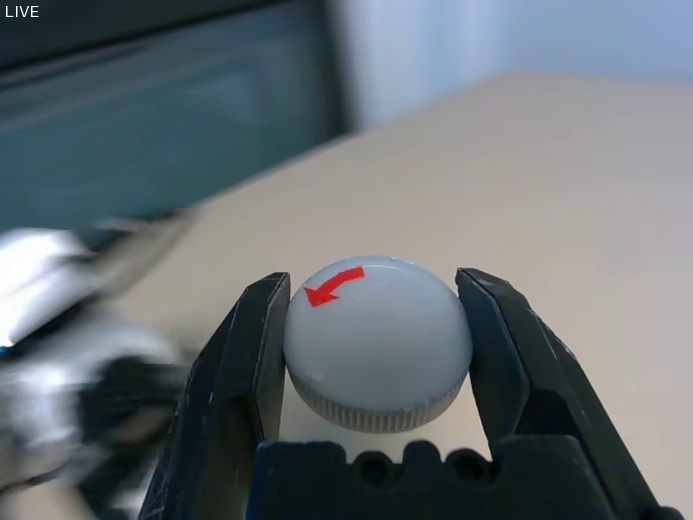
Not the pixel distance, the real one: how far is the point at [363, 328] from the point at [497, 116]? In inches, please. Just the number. 36
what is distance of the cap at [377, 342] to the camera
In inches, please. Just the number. 4
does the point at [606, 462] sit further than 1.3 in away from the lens Yes.
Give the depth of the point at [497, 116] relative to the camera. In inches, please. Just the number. 36
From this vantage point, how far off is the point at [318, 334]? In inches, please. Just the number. 4
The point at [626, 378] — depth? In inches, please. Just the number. 14
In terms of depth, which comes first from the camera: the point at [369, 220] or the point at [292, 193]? point at [369, 220]
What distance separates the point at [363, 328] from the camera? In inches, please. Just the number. 4
